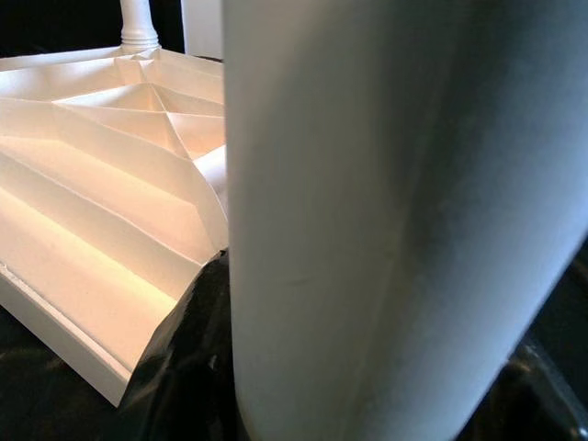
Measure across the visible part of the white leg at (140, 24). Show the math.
Real size ≈ 3.3 cm
Opposite edges: (123, 26), (151, 23)
Size in the image = √((151 - 123)² + (26 - 23)²) = 28 px
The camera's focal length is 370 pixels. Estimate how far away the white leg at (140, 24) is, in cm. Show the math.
Depth = focal length · real size / size in the image = 370 · 3.3 / 28 = 43.6 cm
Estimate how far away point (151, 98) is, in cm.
32.0
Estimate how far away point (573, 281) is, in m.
0.190
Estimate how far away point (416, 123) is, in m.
0.041
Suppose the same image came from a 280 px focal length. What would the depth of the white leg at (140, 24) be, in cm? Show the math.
Depth = focal length · real size / size in the image = 280 · 3.3 / 28 = 33.0 cm
